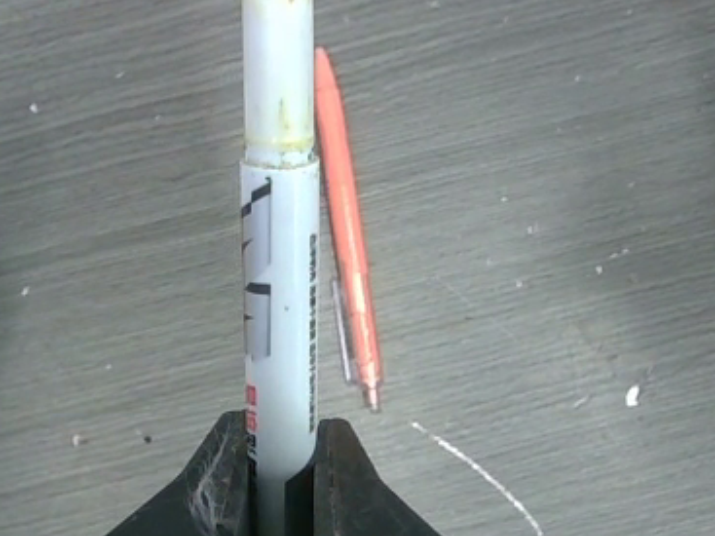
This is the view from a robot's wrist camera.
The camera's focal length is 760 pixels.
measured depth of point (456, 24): 0.319 meters
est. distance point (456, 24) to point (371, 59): 0.037 meters
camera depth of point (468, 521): 0.330 meters
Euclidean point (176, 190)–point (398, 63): 0.102 meters
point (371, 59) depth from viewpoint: 0.315 meters
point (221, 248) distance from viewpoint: 0.310 meters
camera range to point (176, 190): 0.307 meters
